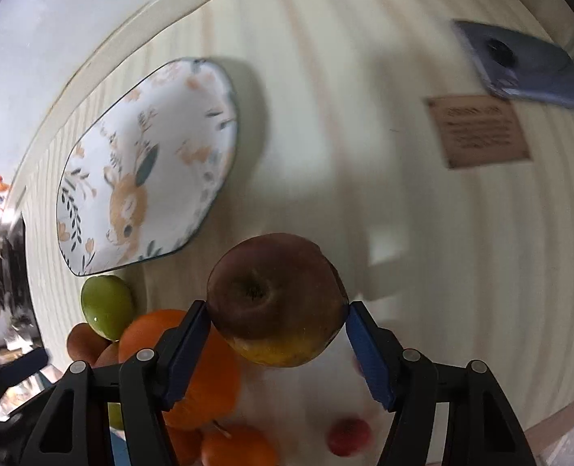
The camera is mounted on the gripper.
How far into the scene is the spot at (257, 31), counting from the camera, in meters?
Around 0.153 meters.

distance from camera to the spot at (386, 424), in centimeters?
Estimated at 12.4 centimeters.

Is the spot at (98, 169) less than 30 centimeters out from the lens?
yes

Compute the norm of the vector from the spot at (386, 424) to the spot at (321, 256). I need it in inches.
I get 5.2 inches.

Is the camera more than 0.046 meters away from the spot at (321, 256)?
yes

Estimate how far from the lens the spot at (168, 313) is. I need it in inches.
The depth is 5.3 inches.

